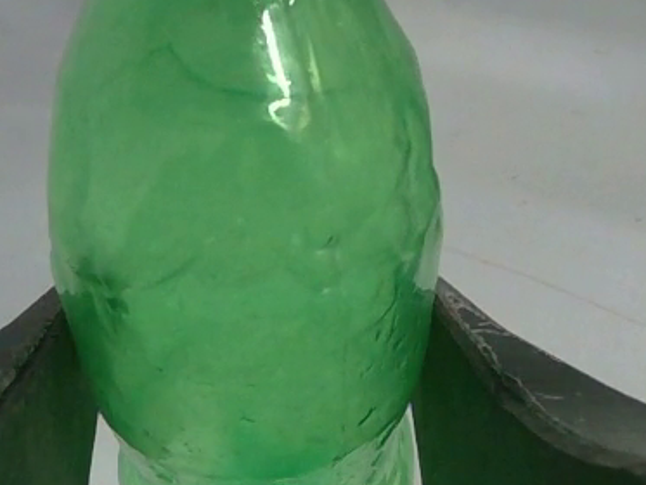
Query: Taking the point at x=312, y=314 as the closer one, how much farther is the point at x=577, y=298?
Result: ~0.293m.
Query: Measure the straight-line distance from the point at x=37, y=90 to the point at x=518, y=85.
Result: ~0.363m.
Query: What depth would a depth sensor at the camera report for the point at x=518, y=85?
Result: ~0.451m.
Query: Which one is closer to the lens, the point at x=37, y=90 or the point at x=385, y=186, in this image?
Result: The point at x=385, y=186.
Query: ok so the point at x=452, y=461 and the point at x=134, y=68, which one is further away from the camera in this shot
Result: The point at x=452, y=461.
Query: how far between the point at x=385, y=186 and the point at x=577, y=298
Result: ~0.321m.
